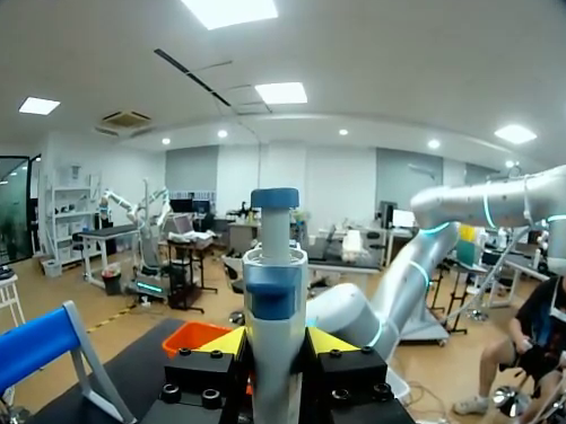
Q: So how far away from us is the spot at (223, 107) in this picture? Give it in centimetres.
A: 342.5 cm.
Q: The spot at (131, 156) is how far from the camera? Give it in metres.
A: 4.764 m.
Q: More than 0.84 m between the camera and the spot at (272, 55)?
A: Yes.
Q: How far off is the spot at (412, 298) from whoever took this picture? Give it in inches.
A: 15.5 in.
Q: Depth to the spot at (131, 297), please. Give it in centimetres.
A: 237.7 cm.
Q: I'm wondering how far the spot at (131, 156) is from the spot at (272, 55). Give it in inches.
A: 173.9 in.
